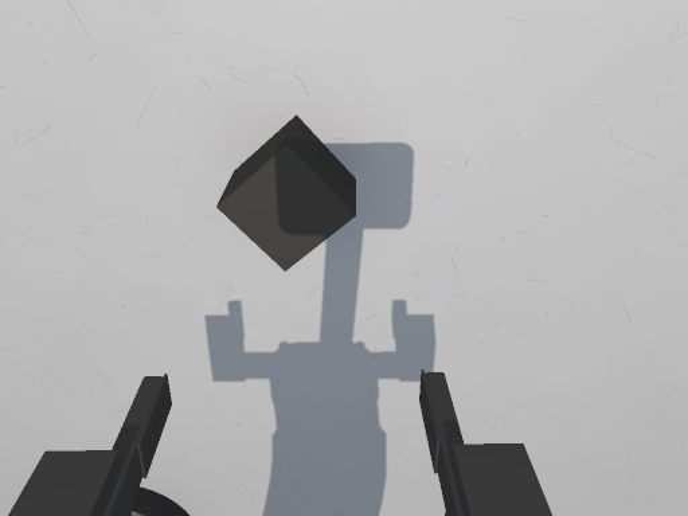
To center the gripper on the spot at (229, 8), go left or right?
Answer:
Left.
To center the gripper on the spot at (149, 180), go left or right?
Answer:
Left.
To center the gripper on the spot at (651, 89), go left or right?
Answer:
Right.
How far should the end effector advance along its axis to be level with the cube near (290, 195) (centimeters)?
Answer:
Around 8.0 cm.
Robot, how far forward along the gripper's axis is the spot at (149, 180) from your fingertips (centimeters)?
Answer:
Around 12.1 cm.
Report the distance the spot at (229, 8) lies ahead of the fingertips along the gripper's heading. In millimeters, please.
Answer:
Around 115 mm.
